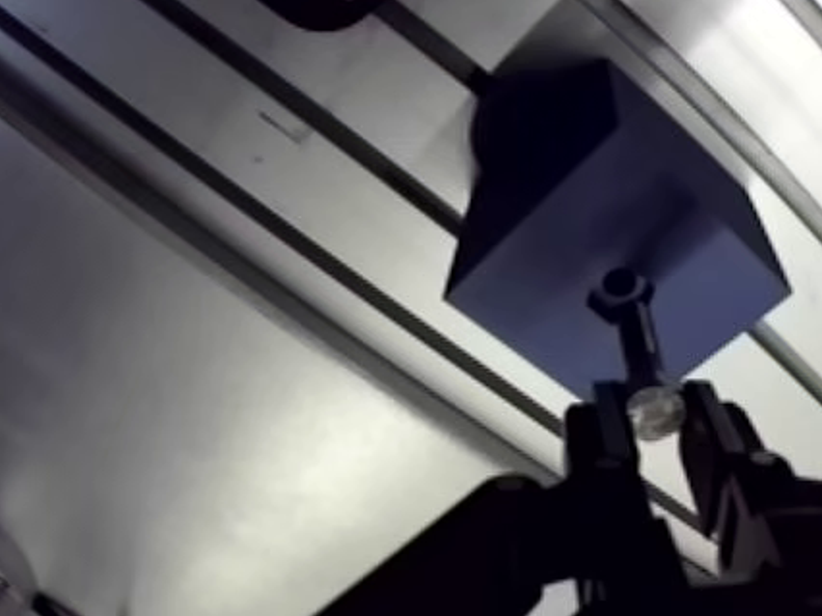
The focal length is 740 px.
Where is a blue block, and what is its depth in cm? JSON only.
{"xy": [604, 196], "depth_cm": 19.8}
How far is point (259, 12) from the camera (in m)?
0.235
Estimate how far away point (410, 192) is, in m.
0.283
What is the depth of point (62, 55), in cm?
25.0
